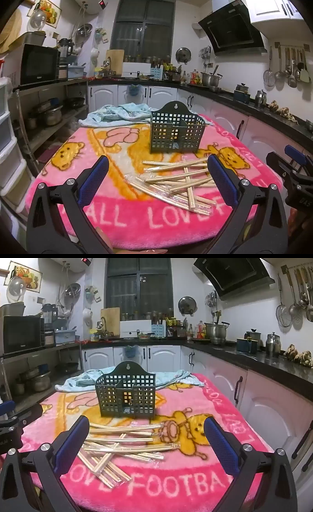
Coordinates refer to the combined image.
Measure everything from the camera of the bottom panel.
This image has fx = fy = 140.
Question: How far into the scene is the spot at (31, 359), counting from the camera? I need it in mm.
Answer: I'd say 1003 mm.

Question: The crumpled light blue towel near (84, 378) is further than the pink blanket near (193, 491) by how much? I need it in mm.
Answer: About 517 mm.

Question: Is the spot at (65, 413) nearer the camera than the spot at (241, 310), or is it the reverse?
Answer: Closer: the spot at (65, 413)

